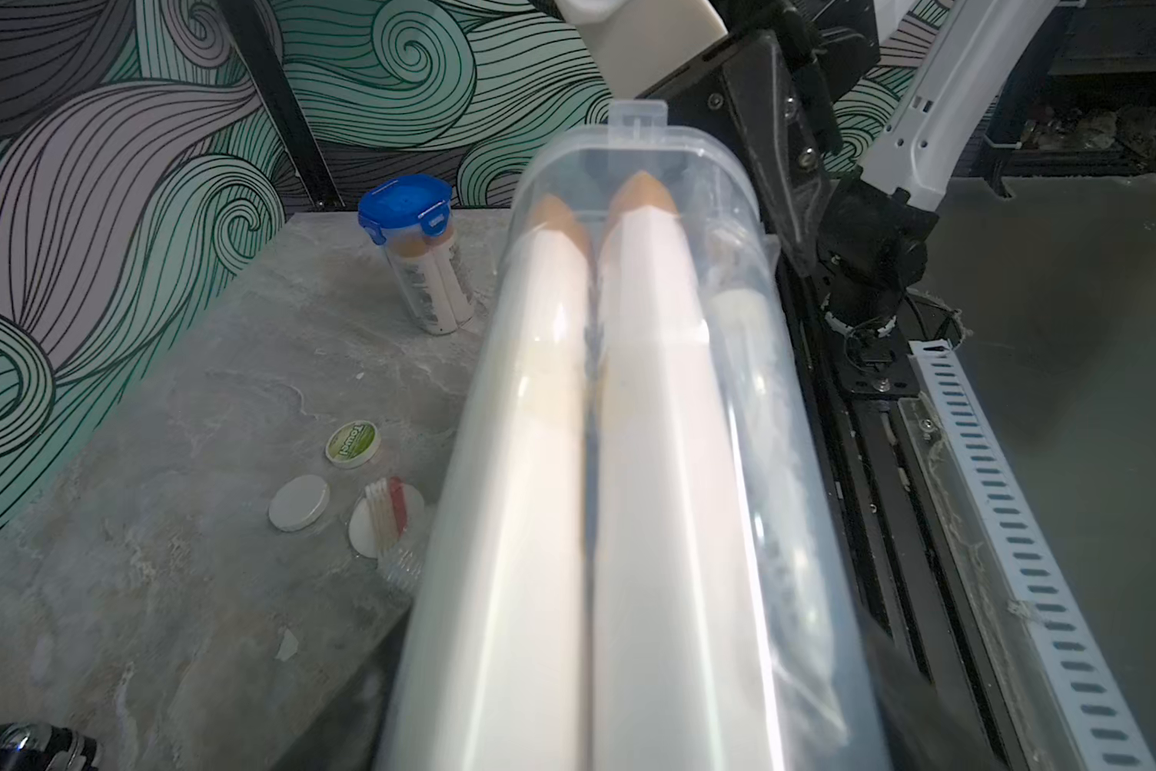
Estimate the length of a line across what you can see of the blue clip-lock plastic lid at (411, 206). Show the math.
Actual size ≈ 8.6 cm
Edges: (358, 215), (449, 201)
Size in pixels = sqrt((449 - 358)^2 + (215 - 201)^2) = 92 px
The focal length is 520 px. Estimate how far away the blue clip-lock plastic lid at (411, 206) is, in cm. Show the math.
Depth = focal length * actual size / size in pixels = 520 * 8.6 / 92 = 48.6 cm
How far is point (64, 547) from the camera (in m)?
0.435
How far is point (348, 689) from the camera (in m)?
0.071
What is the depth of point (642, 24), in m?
0.186
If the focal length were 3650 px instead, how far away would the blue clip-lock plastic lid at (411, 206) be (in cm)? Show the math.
Depth = focal length * actual size / size in pixels = 3650 * 8.6 / 92 = 341.2 cm
